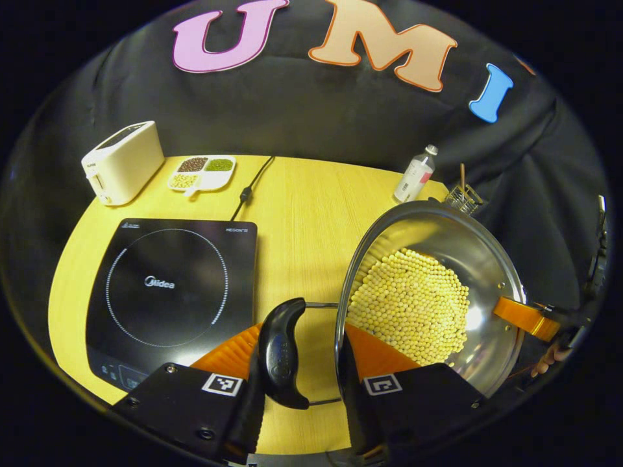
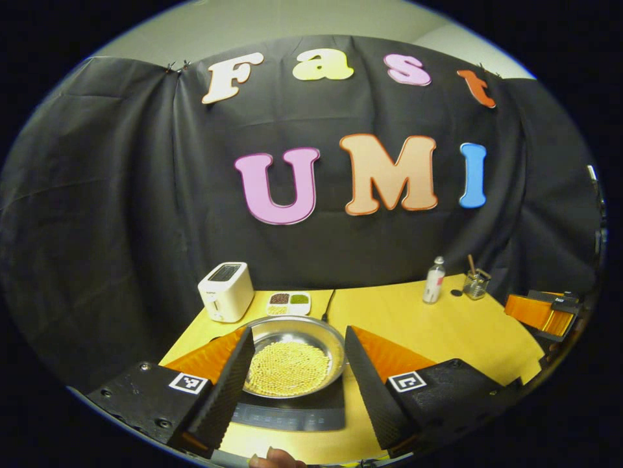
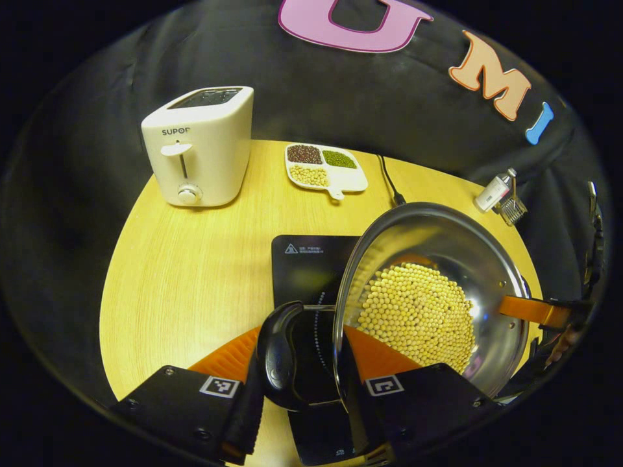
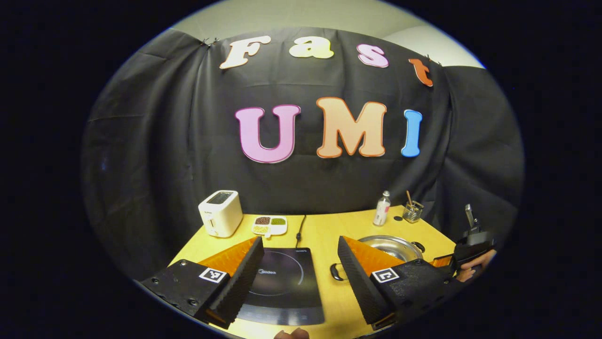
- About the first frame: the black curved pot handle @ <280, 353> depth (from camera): 3.5 inches
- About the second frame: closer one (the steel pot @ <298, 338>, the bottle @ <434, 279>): the steel pot
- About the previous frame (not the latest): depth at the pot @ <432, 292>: 8.1 inches
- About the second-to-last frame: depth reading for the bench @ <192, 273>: 8.4 inches
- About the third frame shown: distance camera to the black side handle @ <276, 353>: 3.4 inches
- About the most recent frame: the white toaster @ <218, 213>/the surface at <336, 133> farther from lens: the surface at <336, 133>
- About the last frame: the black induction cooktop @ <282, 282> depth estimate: 11.4 inches
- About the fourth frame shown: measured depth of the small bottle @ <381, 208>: 23.2 inches
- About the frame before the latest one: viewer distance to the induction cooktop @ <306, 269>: 8.0 inches
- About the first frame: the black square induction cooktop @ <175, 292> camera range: 8.6 inches
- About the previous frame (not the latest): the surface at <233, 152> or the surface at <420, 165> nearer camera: the surface at <233, 152>
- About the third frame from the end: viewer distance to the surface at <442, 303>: 24.7 inches
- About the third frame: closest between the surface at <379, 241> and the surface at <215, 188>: the surface at <379, 241>
